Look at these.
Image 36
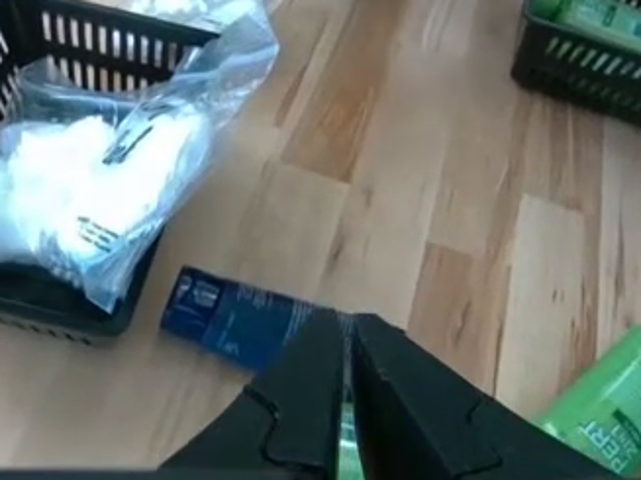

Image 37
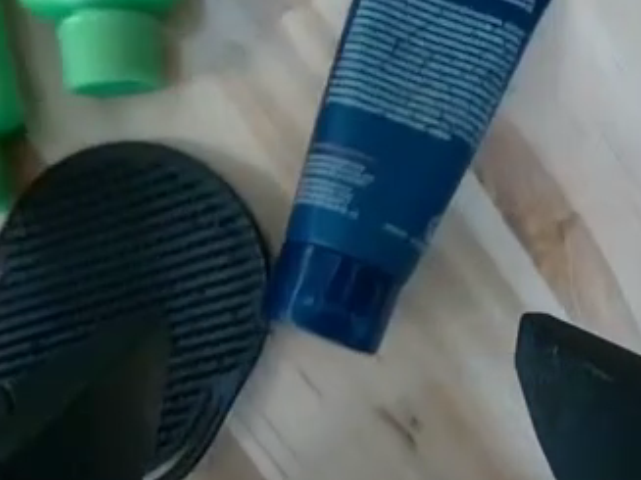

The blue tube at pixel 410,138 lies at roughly 14.5 centimeters from the camera.
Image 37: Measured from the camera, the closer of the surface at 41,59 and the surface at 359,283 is the surface at 359,283.
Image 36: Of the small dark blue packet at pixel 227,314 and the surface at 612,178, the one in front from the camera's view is the small dark blue packet at pixel 227,314.
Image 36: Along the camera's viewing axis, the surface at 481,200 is 34.0 centimeters out.
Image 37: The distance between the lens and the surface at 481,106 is 15.0 centimeters.
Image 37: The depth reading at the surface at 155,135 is 16.3 centimeters.
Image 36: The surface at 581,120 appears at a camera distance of 38.6 centimeters.
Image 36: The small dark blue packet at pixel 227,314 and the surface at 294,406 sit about 18.9 centimeters from each other.
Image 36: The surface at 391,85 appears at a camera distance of 37.4 centimeters.
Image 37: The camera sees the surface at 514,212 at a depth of 16.4 centimeters.
